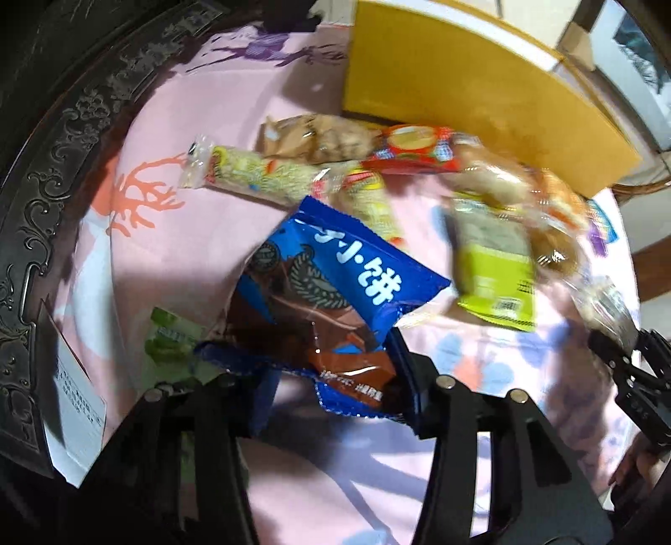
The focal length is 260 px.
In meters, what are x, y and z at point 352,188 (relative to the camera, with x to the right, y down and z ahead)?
(0.012, -0.050, 0.159)

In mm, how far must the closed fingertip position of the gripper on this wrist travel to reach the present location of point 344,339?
42

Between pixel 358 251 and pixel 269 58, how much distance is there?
0.326 meters

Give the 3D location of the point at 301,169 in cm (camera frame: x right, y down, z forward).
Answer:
(-2.2, -6.3, 15.7)

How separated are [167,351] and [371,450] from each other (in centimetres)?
13.8

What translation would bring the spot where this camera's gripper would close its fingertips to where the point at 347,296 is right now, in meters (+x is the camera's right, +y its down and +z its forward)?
(0.005, -0.023, -0.031)

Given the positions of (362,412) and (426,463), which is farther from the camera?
(426,463)

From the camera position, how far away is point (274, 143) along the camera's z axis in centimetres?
16.3

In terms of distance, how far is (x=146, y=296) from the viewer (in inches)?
5.67

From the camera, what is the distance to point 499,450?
2.00 inches

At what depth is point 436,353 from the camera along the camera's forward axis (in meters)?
0.151

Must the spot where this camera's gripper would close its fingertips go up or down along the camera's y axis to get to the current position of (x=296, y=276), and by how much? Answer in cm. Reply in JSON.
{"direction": "up", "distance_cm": 3.1}

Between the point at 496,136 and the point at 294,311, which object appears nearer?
the point at 294,311

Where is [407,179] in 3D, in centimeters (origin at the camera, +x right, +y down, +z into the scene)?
(5.8, -7.0, 19.3)

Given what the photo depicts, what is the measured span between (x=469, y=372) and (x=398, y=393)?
9.9cm

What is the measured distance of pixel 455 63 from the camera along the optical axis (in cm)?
12.4

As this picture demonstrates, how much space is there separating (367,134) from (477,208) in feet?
0.335

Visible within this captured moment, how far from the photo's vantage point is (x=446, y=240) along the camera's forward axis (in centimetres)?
17.8

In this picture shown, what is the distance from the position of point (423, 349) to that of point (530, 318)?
3.71 inches

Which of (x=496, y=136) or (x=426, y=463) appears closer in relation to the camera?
(x=426, y=463)

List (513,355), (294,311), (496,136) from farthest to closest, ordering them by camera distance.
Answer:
(496,136)
(513,355)
(294,311)

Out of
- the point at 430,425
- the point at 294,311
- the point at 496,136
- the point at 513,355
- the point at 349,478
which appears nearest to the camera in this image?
the point at 430,425

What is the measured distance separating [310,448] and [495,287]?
157 millimetres

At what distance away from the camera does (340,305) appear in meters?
0.097

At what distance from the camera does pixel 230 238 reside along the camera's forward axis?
169mm

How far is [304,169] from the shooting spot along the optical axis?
15.7cm

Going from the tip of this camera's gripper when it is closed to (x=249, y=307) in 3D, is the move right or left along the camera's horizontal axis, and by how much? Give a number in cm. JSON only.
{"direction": "left", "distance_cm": 3.1}
